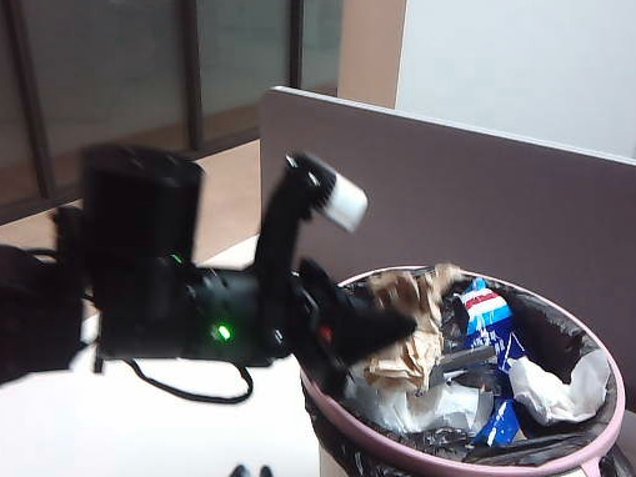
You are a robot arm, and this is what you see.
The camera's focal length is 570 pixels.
Q1. Estimate how far from the lens point <104, 442> is. No need to be exact. Don't use digits.
A1. Sixty-nine centimetres

Q2. Estimate how far from the lens point <279, 23> is. No need to be exact. Don't use digits.
A2. Four hundred sixteen centimetres

Q3. Estimate how far from the lens point <75, 54> is. No need to be exact. Don't use digits.
A3. Two hundred ninety-eight centimetres

Q4. Estimate how far from the lens point <389, 60> is. No need to be exact. Don't use digits.
A4. Two hundred six centimetres

